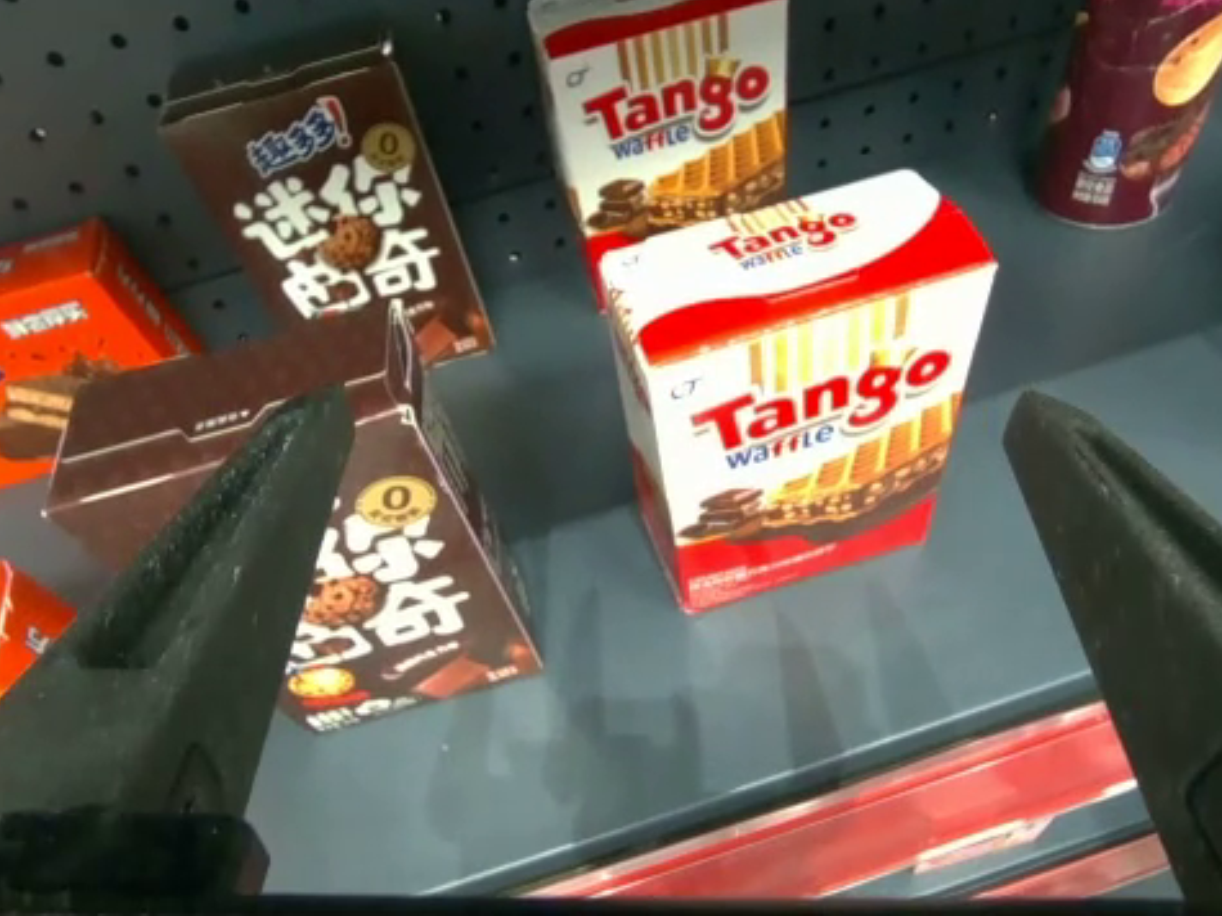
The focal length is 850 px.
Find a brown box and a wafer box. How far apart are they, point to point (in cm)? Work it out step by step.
Brown box: pixel (289, 122), depth ≈ 31.7 cm
Wafer box: pixel (798, 310), depth ≈ 21.6 cm
Gap in the image plane ≈ 19.2 cm
Depth gap = 31.7 - 21.6 = 10.1 cm
Straight-line distance = √(gap in the image plane² + depth gap²) = √(19.2² + 10.1²) = 21.7 cm
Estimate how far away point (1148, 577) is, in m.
0.09
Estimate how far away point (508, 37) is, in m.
0.37
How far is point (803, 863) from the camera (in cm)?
28.4
